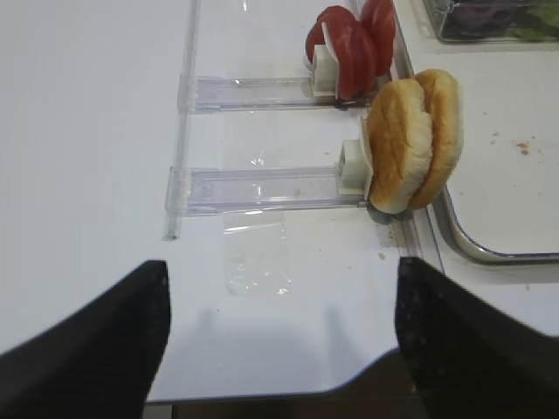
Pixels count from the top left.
1. Should the arm shift up or down, in the image from its camera, to be aimed at the tomato slices?
up
2. The bun halves closer than 30 centimetres to the fingertips? Answer yes or no.
yes
3. fingers to the white block how far
A rough figure will do.
18 centimetres
4. Give the straight-line distance between the tray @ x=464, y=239 and the tool tip. A rough figure will do.
21 centimetres
5. Quick one: lateral offset from the jaws to the tomato slices? A rough figure will do.
6 centimetres right
